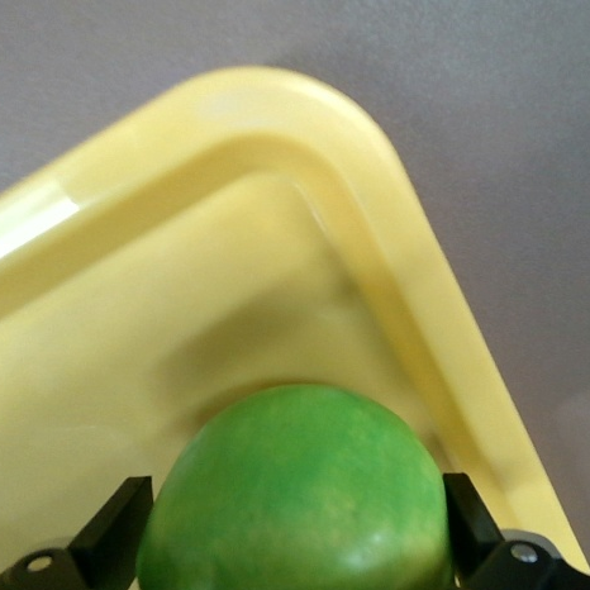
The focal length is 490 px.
how far the apple at pixel (x=300, y=504) from gripper fingers
(a) 16 centimetres (b) 10 centimetres (c) 6 centimetres (d) 4 centimetres
Answer:
(c)
